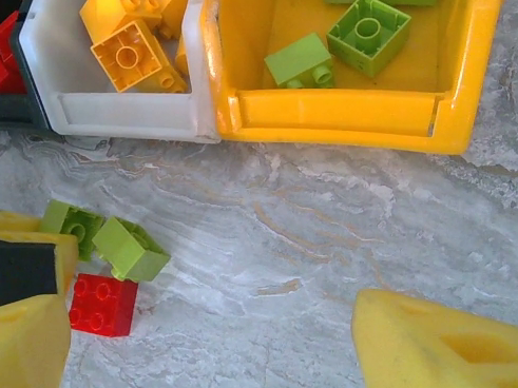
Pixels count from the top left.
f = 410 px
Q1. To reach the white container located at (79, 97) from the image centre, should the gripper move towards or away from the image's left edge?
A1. towards

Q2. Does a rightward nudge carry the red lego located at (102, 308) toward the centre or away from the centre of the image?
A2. toward the centre

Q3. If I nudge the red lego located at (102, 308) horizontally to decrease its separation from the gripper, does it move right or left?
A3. right

